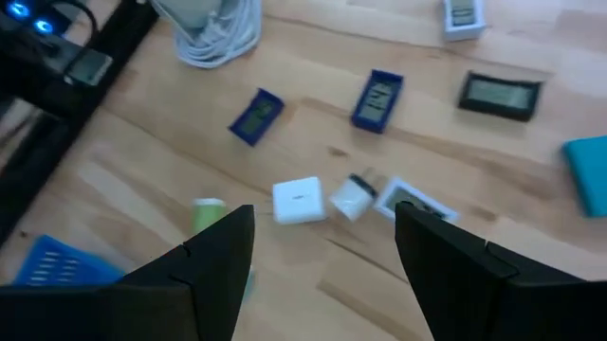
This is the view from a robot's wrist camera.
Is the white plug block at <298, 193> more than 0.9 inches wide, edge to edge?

Yes.

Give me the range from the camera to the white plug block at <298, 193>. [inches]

Approx. 11.4 inches.

